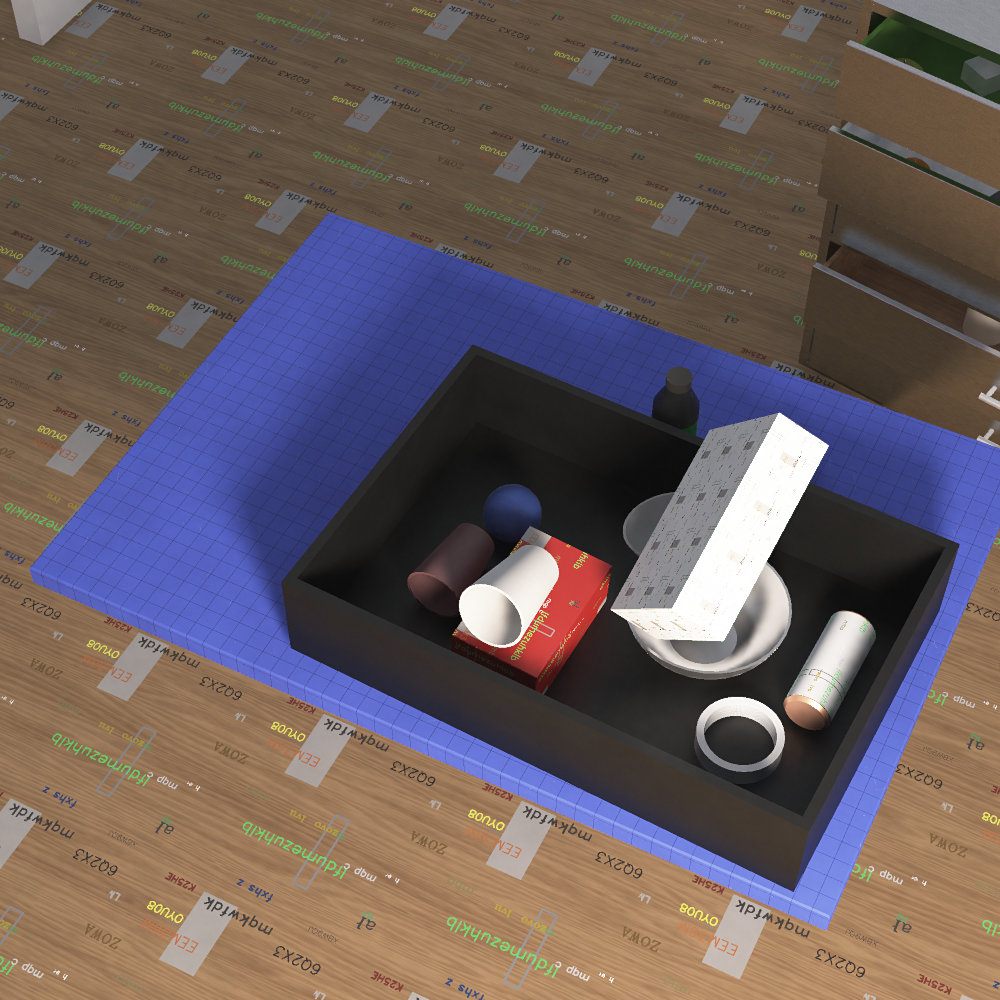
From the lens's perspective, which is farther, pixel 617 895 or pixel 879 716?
pixel 617 895

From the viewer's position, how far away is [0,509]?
314.7 cm

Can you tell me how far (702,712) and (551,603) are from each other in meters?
0.20

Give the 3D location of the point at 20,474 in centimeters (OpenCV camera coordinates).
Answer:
(-81.5, -4.3, 319.6)

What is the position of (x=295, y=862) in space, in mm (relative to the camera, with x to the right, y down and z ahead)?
(-296, 525, 2725)

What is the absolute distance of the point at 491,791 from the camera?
280.1 cm

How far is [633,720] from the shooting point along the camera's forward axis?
1999mm

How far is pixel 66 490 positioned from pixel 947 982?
161.8 cm

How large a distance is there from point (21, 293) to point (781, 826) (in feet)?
7.06

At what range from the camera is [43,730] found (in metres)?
2.87

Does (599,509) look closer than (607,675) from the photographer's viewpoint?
No

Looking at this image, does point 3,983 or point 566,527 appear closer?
point 566,527

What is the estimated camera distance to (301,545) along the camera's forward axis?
7.065ft

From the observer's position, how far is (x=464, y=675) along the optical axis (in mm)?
1910

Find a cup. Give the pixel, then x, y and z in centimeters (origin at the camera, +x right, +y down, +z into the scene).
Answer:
[451,570], at (-5.3, 7.7, 204.4)

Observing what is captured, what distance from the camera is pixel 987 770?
282.7cm

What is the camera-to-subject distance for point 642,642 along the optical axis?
1988 mm

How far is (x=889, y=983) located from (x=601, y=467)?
91.5cm
